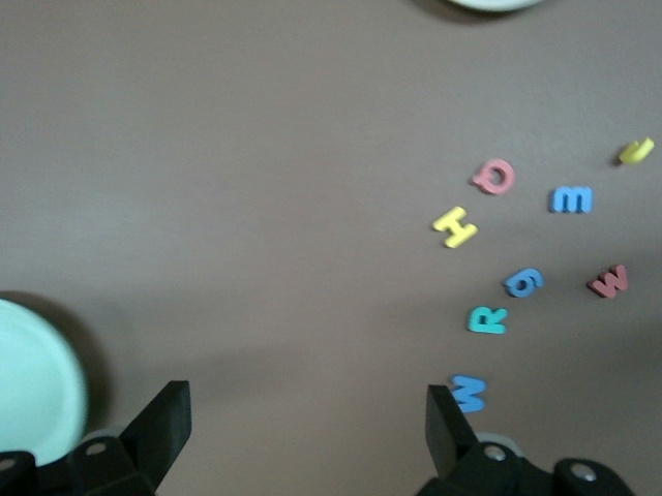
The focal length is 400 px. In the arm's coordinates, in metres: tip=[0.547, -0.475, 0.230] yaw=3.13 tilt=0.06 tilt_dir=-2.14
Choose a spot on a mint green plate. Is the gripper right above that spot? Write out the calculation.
Mint green plate: pixel (42, 376)
Going straight down, the gripper lands at: (317, 306)
Gap right in the picture ~ -0.269 m
Gap up in the picture ~ -0.063 m
Picture right, in the arm's axes = (cos(yaw), sin(yaw)) = (cos(3.13), sin(3.13)) = (-1.000, 0.012)
Picture up, in the arm's axes = (-sin(yaw), cos(yaw)) = (-0.012, -1.000)
Move = gap right * picture right + gap up * picture up = -0.269 * (-1.000, 0.012) + (-0.063) * (-0.012, -1.000) = (0.270, 0.060) m
Goal = tip + move = (0.547, -0.475) + (0.270, 0.060) = (0.817, -0.415) m
Distance to move = sqrt(0.270**2 + 0.060**2) = 0.277 m
Lined up (within 0.02 m)? 0.277 >= 0.02, so no
